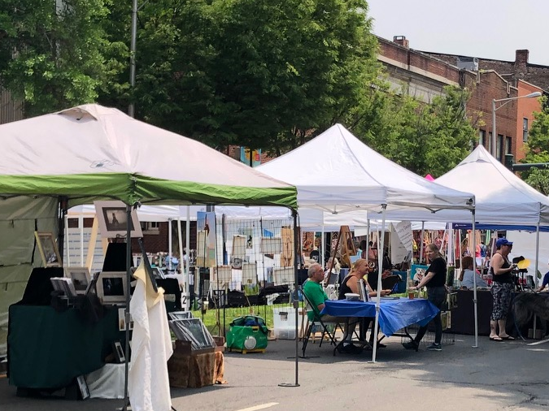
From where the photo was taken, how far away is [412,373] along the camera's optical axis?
15.9 metres

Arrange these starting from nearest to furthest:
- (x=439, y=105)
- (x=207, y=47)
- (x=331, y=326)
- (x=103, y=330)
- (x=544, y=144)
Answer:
(x=103, y=330)
(x=331, y=326)
(x=207, y=47)
(x=439, y=105)
(x=544, y=144)

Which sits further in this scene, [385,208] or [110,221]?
[385,208]

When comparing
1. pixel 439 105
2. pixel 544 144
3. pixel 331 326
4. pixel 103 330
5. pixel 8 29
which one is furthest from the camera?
pixel 544 144

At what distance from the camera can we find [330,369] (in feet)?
52.7

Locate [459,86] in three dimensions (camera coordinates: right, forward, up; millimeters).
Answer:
(11280, 70961, 7282)

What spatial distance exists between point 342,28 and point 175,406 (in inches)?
1147

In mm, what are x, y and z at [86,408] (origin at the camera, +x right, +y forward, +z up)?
(-1992, 12436, -2150)

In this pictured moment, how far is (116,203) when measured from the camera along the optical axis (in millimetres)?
16015

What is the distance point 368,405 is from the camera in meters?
12.7

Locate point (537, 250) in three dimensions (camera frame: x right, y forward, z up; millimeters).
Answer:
(5358, 23782, -918)

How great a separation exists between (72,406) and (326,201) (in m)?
6.81

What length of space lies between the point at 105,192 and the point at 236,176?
220cm

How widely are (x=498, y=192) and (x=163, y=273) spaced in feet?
31.0

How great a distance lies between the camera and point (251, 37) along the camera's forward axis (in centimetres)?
3839

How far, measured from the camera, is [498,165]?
23095mm

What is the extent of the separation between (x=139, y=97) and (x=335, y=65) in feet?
22.2

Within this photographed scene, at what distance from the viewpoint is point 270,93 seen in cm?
3878

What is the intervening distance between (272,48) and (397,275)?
1533cm

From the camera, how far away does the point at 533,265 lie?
32.2 metres

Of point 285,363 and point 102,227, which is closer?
point 102,227

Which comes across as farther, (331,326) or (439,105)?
(439,105)

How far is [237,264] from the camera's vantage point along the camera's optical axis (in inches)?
1039
